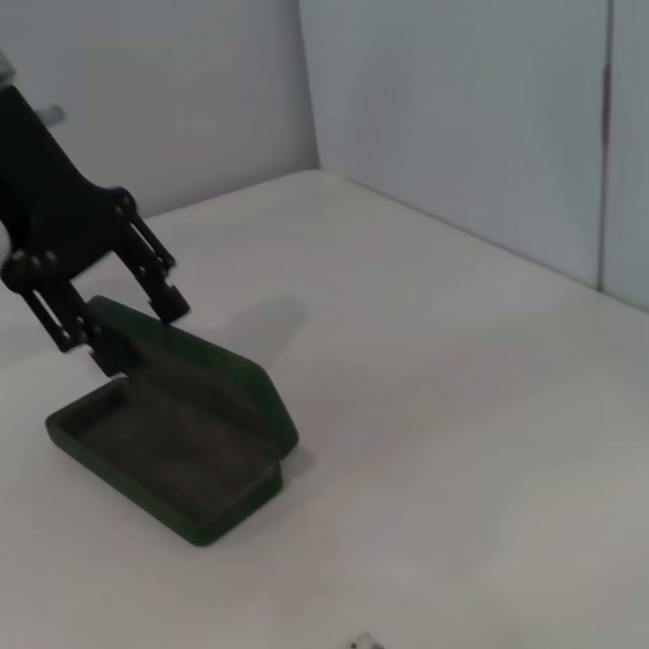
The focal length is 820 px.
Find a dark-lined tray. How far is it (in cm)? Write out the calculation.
Location: (171, 453)
Edge pixels: (135, 504), (208, 342)
Span in pixels = √((208 − 135)² + (504 − 342)²) = 178 px
Real span ≈ 10.1 cm
Depth = focal length × real span ÷ span in pixels = 820 × 10.1 ÷ 178 = 46.5 cm
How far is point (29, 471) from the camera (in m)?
0.51
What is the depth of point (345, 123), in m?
0.84
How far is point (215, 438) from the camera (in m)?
0.50
